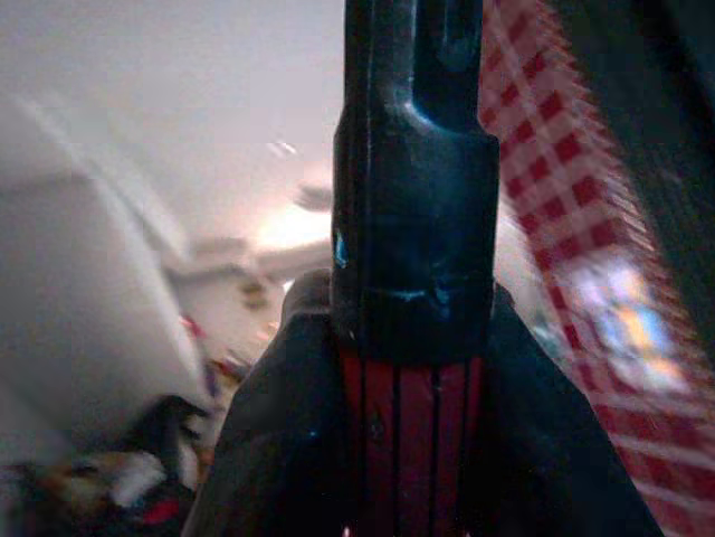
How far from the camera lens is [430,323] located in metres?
0.059

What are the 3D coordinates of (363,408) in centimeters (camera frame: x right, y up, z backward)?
(0.1, -1.9, -6.2)

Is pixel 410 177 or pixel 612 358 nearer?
pixel 410 177

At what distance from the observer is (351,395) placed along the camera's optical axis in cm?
6.3

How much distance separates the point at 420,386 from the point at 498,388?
1.1 cm

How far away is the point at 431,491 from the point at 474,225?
1.44 inches

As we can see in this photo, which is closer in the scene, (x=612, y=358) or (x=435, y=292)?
(x=435, y=292)

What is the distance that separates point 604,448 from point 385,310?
3.2cm

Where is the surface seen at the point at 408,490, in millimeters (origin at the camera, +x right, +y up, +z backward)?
(7, -30, -63)

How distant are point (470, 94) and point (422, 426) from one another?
4.4 centimetres

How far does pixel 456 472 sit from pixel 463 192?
3.8 centimetres

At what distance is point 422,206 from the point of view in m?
0.057

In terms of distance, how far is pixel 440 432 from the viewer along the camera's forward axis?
61mm

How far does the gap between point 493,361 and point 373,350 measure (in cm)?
1.7

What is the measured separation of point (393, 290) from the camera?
58 mm

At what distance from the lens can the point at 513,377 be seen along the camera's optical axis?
6.1 centimetres

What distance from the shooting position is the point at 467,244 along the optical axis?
5.8 cm

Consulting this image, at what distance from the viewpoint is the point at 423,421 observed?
6.1 centimetres

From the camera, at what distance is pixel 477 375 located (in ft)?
0.202

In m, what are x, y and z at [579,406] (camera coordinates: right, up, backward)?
(0.028, -0.018, -0.059)

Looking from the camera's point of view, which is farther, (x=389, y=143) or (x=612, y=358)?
(x=612, y=358)
